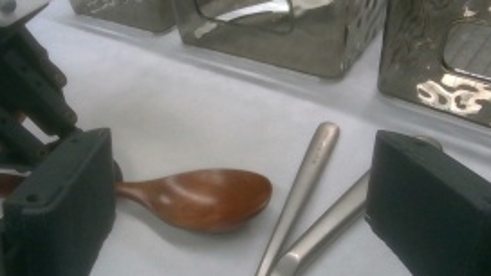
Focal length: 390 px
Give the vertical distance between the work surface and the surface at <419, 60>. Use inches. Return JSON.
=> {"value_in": 1.4}
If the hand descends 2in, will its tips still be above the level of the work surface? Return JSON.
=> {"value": true}
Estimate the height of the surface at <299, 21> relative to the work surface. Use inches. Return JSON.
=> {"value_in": 1.7}
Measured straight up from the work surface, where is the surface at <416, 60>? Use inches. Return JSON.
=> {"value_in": 1.3}
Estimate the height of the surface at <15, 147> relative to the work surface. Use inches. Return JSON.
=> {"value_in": 2.4}
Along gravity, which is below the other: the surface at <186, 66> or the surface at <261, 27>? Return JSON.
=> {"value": "surface at <186, 66>"}
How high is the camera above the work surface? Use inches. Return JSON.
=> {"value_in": 6.8}
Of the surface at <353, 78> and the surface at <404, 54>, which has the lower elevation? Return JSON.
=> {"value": "surface at <353, 78>"}
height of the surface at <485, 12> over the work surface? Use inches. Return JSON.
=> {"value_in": 2.8}
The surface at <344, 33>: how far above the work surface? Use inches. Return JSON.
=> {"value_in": 1.5}
